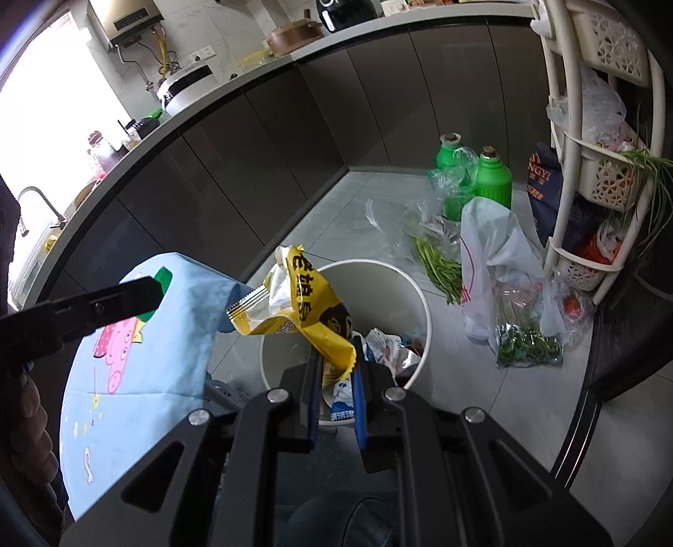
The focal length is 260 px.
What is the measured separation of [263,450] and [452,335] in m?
0.72

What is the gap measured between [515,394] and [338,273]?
0.57 meters

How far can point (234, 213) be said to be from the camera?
1.02 meters

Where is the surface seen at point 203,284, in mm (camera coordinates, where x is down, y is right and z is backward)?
(5, -155, -270)

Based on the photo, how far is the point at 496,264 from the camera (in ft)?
1.96

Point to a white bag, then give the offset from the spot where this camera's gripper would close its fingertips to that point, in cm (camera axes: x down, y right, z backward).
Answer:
(496, 253), offset (-10.8, 42.3, -46.5)

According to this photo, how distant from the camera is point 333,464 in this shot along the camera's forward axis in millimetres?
605

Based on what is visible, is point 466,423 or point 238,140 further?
point 238,140

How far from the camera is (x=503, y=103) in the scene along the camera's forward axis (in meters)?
0.61

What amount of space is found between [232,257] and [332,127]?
85.6 cm

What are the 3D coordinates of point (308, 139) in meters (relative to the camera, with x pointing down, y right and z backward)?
(-0.711, -0.150, -1.174)

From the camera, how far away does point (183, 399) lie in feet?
0.55

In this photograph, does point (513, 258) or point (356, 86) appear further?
point (356, 86)

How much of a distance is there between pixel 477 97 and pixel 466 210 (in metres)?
0.52

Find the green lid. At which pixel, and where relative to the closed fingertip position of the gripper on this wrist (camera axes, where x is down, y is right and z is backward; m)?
(162, 278), offset (-0.037, -0.103, 0.003)

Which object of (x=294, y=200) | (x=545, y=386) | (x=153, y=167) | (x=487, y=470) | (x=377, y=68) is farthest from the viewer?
(x=294, y=200)

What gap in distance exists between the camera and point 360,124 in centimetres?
110.7

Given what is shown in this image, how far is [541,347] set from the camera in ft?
1.56

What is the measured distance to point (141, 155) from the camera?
639mm
